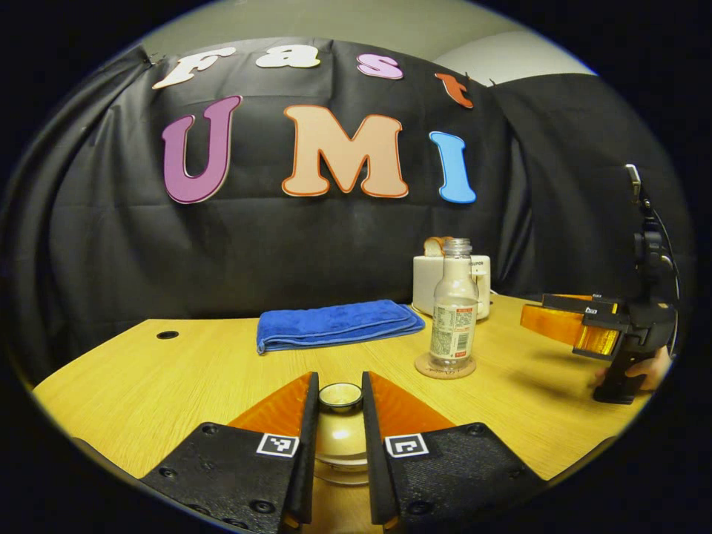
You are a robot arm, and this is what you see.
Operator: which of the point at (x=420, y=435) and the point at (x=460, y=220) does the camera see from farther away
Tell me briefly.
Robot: That's the point at (x=460, y=220).
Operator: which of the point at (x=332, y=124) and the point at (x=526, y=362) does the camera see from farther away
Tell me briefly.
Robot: That's the point at (x=332, y=124).
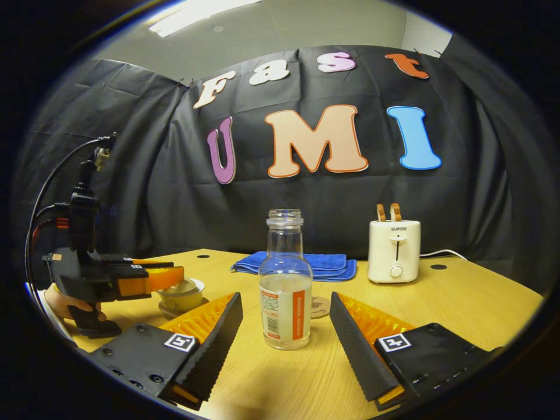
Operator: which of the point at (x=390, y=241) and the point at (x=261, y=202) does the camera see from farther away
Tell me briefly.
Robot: That's the point at (x=261, y=202).
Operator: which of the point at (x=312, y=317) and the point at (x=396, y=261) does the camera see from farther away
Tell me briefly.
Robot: That's the point at (x=396, y=261).
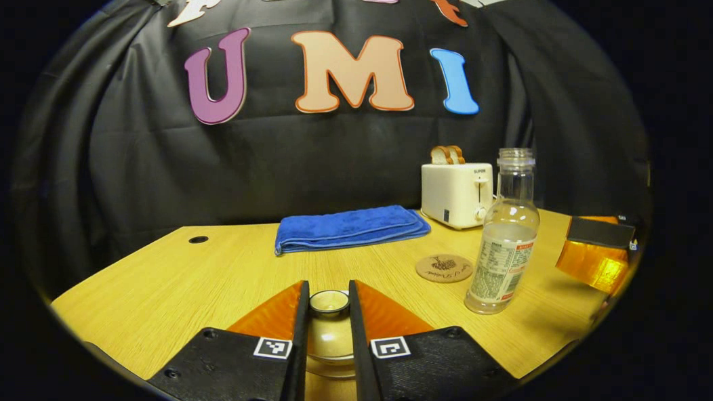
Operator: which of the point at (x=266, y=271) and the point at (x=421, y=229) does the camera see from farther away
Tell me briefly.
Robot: That's the point at (x=421, y=229).
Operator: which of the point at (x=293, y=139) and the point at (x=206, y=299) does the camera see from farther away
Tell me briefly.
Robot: That's the point at (x=293, y=139).
